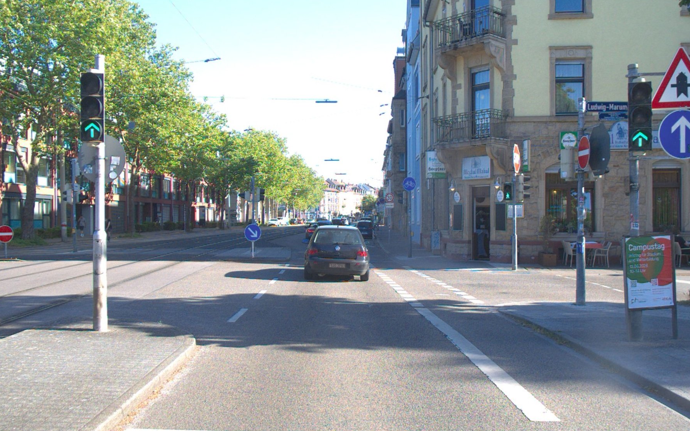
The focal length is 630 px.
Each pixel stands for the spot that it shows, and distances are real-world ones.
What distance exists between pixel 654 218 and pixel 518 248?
4.96 m

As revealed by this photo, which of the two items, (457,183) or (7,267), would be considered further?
(457,183)

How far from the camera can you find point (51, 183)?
166 feet

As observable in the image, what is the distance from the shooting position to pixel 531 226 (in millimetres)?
22748

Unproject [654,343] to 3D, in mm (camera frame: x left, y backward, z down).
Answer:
(-3763, -7560, 1479)

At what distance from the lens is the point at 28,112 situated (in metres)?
40.9

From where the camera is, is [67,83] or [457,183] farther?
[67,83]

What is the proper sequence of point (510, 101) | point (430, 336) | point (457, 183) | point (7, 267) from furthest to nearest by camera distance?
point (457, 183) → point (510, 101) → point (7, 267) → point (430, 336)

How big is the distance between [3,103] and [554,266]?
32072mm

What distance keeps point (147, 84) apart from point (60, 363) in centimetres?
3778

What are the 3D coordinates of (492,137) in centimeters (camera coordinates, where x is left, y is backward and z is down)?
(-547, -2319, -276)

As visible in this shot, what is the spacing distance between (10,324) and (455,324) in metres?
6.49

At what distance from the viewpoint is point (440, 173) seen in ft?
83.0

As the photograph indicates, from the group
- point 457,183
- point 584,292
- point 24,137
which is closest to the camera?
point 584,292

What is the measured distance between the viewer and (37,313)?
9993 millimetres

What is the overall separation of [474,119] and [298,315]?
1625 centimetres

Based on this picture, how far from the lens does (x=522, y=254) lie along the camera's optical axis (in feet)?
74.6

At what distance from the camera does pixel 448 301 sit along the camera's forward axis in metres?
12.4

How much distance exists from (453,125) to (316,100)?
24.4 metres

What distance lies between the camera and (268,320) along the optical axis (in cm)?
951

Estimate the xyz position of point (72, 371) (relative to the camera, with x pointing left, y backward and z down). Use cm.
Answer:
(251, -577, 137)

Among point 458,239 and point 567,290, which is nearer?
point 567,290

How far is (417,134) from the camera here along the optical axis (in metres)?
40.3
